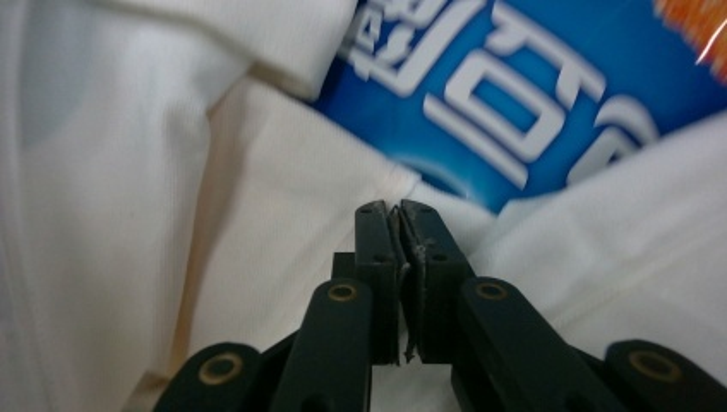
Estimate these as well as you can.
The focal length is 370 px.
<question>Check whether the distance from the camera to the blue packet at column 515, row 95 is below 5.1 inches.</question>
<answer>yes</answer>
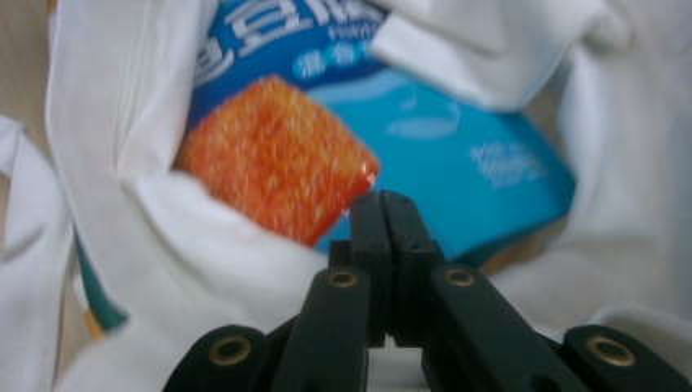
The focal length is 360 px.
<question>Check whether the distance from the camera to the packet at column 441, row 154 is below 8 inches.</question>
<answer>yes</answer>
